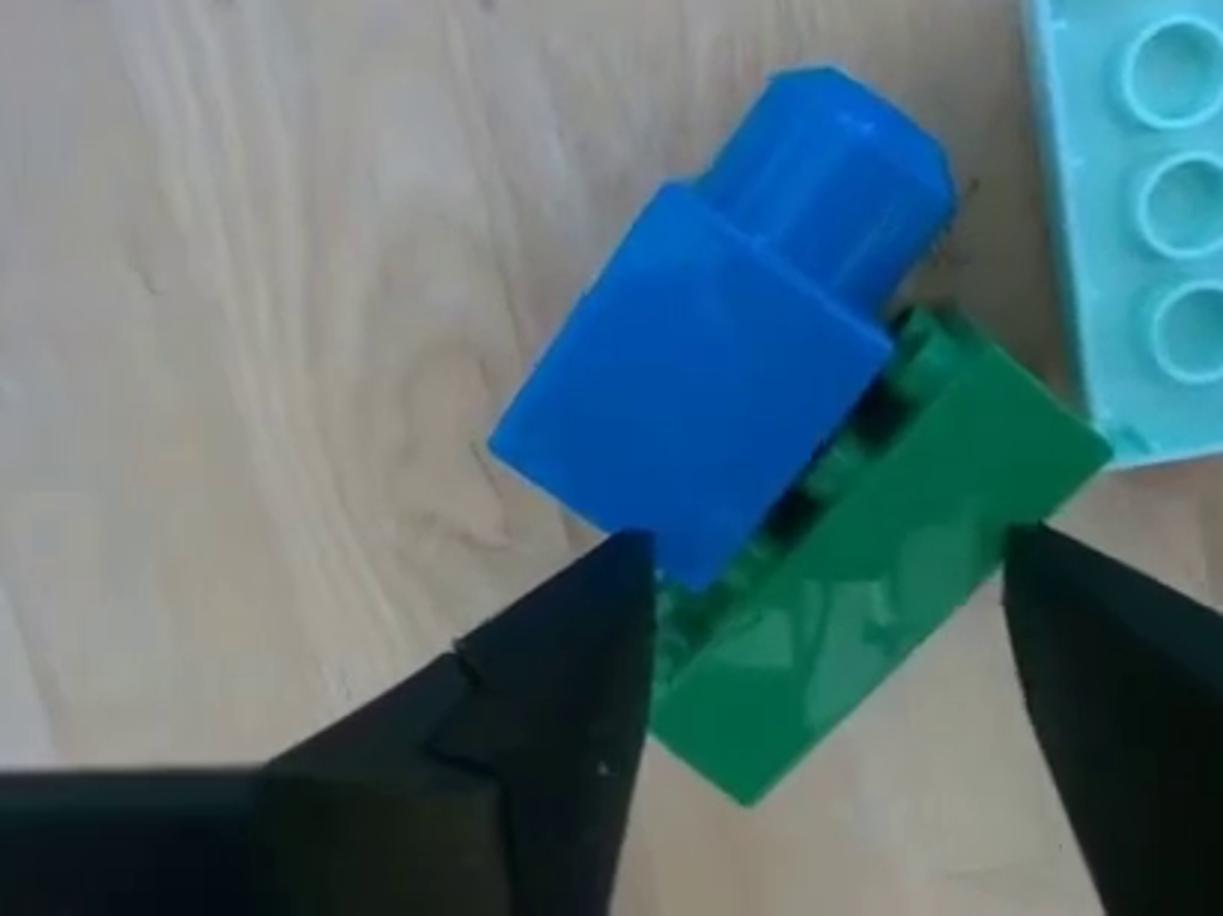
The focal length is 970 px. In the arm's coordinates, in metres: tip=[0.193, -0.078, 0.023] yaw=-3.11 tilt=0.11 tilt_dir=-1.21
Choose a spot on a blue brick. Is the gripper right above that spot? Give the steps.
Blue brick: pixel (729, 332)
Going straight down, the gripper lands at: (821, 532)
Error right in the image ≈ -0.011 m
Error up in the image ≈ 0.025 m
Image right, in the arm's axes = (cos(yaw), sin(yaw)) = (cos(-3.11), sin(-3.11)) = (-1.000, -0.032)
Image up, in the arm's axes = (-sin(yaw), cos(yaw)) = (0.032, -1.000)
Move = error right × image right + error up × image up = -0.011 × (-1.000, -0.032) + 0.025 × (0.032, -1.000) = (0.012, -0.025) m
New position = tip + move = (0.193, -0.078) + (0.012, -0.025) = (0.205, -0.103) m
Distance to move = √(0.012² + (-0.025)²) = 0.028 m
Lined up (within 0.02 m)? 0.028 ≥ 0.02, so no
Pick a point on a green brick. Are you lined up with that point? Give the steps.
Green brick: pixel (890, 562)
Going straight down, the gripper lands at: (821, 532)
Error right in the image ≈ 0.008 m
Error up in the image ≈ -0.004 m
Image right, in the arm's axes = (cos(yaw), sin(yaw)) = (cos(-3.11), sin(-3.11)) = (-1.000, -0.032)
Image up, in the arm's axes = (-sin(yaw), cos(yaw)) = (0.032, -1.000)
Move = error right × image right + error up × image up = 0.008 × (-1.000, -0.032) + (-0.004) × (0.032, -1.000) = (-0.008, 0.004) m
New position = tip + move = (0.193, -0.078) + (-0.008, 0.004) = (0.185, -0.074) m
Distance to move = √((-0.008)² + 0.004²) = 0.009 m
Lined up (within 0.02 m)? 0.009 < 0.02, so yes
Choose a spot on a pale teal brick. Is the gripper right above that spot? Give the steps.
Pale teal brick: pixel (1182, 186)
Going straight down, the gripper lands at: (821, 532)
Error right in the image ≈ 0.043 m
Error up in the image ≈ 0.040 m
Image right, in the arm's axes = (cos(yaw), sin(yaw)) = (cos(-3.11), sin(-3.11)) = (-1.000, -0.032)
Image up, in the arm's axes = (-sin(yaw), cos(yaw)) = (0.032, -1.000)
Move = error right × image right + error up × image up = 0.043 × (-1.000, -0.032) + 0.040 × (0.032, -1.000) = (-0.042, -0.041) m
New position = tip + move = (0.193, -0.078) + (-0.042, -0.041) = (0.151, -0.119) m
Distance to move = √((-0.042)² + (-0.041)²) = 0.059 m
Lined up (within 0.02 m)? 0.059 ≥ 0.02, so no
